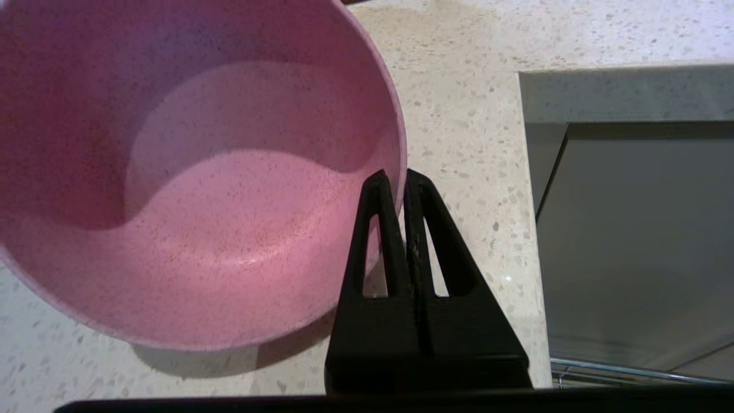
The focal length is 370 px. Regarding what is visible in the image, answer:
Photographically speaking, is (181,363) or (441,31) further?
(441,31)

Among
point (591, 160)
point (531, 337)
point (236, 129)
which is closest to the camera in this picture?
point (531, 337)

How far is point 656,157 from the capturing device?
250mm

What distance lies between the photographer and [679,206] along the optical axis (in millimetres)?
287

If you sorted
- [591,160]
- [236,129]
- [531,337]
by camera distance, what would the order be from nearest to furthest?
[531,337] < [236,129] < [591,160]

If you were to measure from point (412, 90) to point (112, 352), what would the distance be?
0.188 metres

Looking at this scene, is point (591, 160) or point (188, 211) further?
point (591, 160)

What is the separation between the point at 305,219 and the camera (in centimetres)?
17.2

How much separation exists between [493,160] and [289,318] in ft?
0.372

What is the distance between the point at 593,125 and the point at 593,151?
2.8 centimetres

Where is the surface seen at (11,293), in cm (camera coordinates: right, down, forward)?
(-16.7, 4.0, 17.3)

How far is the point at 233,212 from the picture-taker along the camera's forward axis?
0.175 m

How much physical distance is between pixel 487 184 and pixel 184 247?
13.8cm

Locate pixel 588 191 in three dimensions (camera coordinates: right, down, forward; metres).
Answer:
(0.175, -0.014, 0.292)

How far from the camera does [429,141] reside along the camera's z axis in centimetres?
18.5

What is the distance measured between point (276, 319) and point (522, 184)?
117 millimetres

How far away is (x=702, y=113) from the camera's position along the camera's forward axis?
0.204 meters

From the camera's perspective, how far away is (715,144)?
0.234 meters

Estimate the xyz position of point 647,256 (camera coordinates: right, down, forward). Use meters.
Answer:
(0.268, 0.045, 0.351)

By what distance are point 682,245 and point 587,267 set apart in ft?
0.268

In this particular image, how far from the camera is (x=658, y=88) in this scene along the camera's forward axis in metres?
0.196

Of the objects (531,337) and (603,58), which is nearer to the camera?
(531,337)

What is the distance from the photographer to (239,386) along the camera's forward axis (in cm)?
13.3
